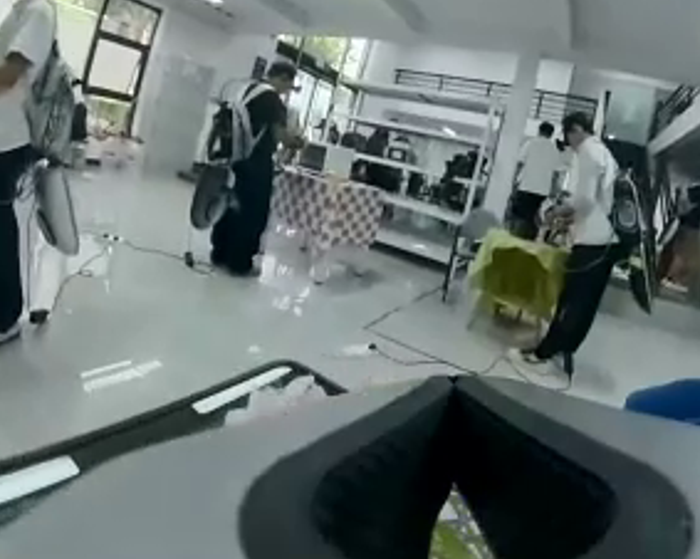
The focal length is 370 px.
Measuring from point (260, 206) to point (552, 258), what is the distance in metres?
1.917

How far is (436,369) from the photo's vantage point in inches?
77.04

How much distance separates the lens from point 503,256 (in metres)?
2.288

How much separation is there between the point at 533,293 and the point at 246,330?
175.3 centimetres

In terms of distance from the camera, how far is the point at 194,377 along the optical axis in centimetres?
159.8

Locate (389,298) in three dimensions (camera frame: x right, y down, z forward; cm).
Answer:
(28.7, 14.1, 280.0)

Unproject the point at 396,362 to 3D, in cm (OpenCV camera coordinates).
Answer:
(23.5, 43.8, 198.5)

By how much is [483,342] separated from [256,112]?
2064 millimetres

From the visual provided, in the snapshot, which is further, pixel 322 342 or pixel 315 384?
pixel 322 342

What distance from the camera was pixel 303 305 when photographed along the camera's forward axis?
2437mm

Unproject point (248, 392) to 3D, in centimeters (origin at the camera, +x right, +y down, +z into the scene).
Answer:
(-14.6, 16.2, 55.4)

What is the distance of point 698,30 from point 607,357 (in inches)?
114.91

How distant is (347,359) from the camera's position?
76.78 inches

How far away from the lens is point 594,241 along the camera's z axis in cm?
176.2

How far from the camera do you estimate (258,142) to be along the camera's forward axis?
90.20 inches

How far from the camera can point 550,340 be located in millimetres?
2043

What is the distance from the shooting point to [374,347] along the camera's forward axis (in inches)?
82.52

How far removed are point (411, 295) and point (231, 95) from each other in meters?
1.946

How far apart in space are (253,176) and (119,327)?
3.877 ft
